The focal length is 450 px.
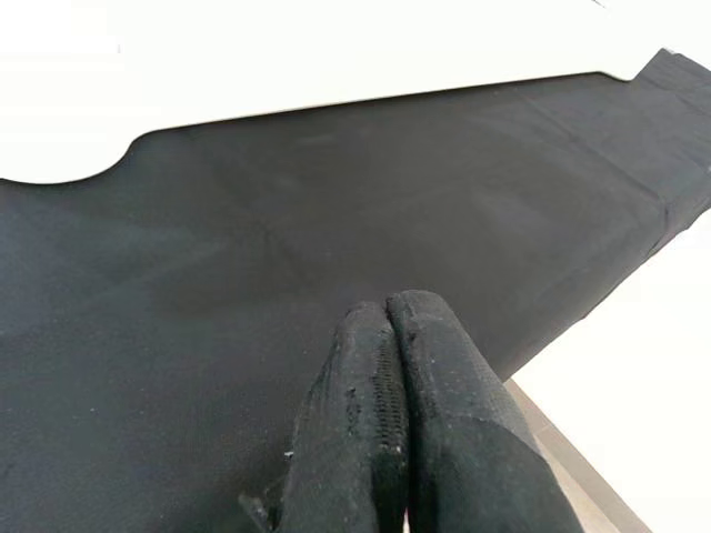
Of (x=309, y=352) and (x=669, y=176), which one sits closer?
(x=309, y=352)

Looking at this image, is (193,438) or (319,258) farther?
(319,258)

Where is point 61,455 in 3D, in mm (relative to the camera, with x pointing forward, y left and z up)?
(120, 77, -48)

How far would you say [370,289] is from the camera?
0.508 feet

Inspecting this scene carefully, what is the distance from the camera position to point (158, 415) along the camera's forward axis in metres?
0.13

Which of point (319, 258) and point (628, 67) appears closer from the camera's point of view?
point (319, 258)

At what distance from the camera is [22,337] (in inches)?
5.35

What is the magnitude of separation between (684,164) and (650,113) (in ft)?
0.23

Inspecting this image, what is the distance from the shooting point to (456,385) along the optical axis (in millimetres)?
59

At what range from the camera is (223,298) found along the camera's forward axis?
0.16 metres

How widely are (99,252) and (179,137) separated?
70 mm

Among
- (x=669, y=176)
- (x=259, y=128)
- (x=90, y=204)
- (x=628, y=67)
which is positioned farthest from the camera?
(x=628, y=67)

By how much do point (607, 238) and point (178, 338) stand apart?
0.695ft

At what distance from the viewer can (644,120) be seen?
0.37 m

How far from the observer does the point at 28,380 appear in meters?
0.13

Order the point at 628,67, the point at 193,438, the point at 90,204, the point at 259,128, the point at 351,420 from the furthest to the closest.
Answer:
the point at 628,67 → the point at 259,128 → the point at 90,204 → the point at 193,438 → the point at 351,420

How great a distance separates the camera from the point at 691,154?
35.5cm

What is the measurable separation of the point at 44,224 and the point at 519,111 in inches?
10.43

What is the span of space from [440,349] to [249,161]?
0.17 m

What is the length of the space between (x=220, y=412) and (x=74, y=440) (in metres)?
0.04

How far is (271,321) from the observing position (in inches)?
6.47

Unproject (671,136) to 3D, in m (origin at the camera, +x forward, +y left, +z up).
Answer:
(0.370, -0.263, 0.114)

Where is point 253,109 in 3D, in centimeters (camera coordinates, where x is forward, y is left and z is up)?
(22.1, 4.9, 8.0)
